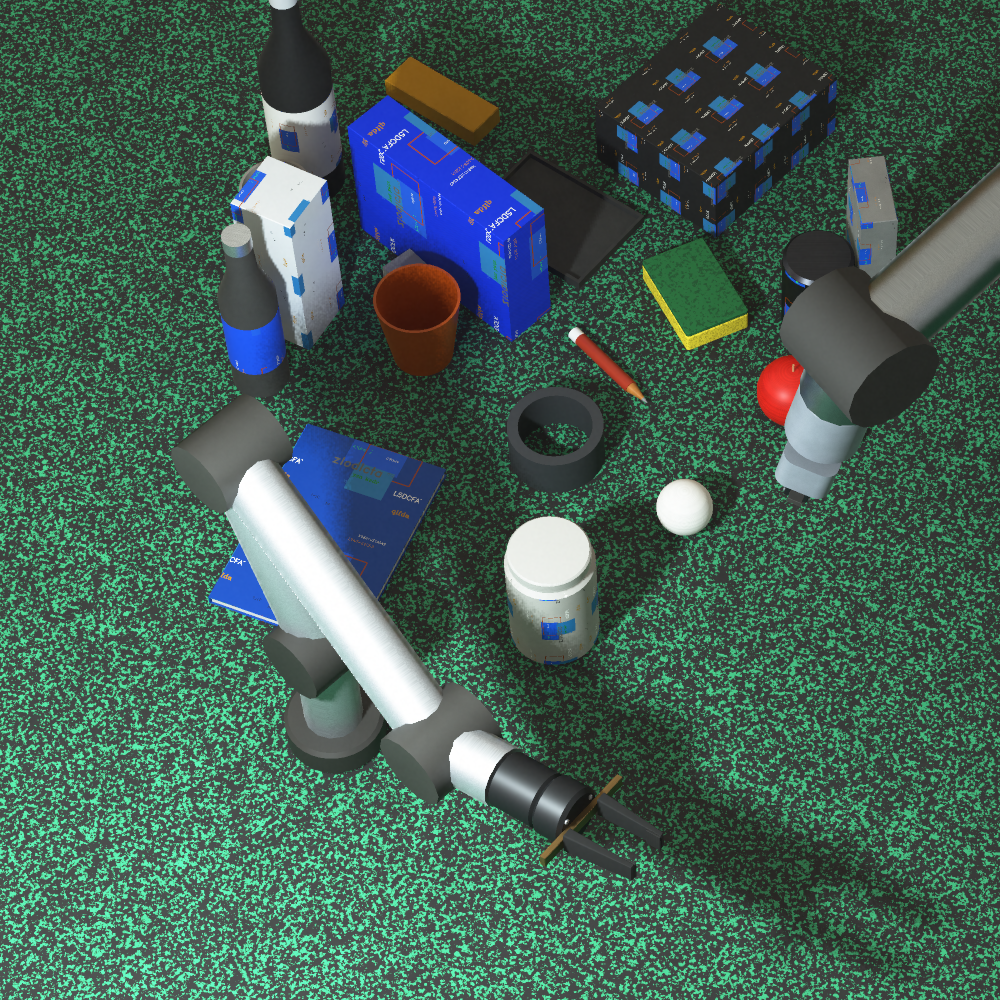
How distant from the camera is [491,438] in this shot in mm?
3642

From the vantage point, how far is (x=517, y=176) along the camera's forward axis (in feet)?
12.584

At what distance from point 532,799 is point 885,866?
17.39 inches

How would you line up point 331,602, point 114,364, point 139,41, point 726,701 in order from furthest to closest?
1. point 139,41
2. point 114,364
3. point 726,701
4. point 331,602

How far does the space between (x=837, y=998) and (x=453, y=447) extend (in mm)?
731

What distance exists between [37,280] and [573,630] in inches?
30.03

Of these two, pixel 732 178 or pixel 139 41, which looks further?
pixel 139 41

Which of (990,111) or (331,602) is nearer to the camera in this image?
(331,602)

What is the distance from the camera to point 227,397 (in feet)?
12.107

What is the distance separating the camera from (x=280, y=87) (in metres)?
3.681

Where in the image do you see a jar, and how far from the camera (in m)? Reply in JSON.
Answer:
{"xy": [552, 590], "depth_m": 3.372}

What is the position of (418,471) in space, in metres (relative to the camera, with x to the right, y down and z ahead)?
(-0.083, -0.029, 3.610)

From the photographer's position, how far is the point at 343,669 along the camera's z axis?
10.828 feet

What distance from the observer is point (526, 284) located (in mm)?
3662

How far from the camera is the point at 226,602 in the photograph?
3531 millimetres

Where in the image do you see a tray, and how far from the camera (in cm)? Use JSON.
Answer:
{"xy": [573, 218], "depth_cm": 379.8}

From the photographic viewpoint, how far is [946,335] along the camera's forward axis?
145.09 inches

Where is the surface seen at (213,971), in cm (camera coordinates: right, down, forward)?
(-26.8, 44.0, 330.9)

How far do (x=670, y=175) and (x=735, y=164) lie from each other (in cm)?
7.7
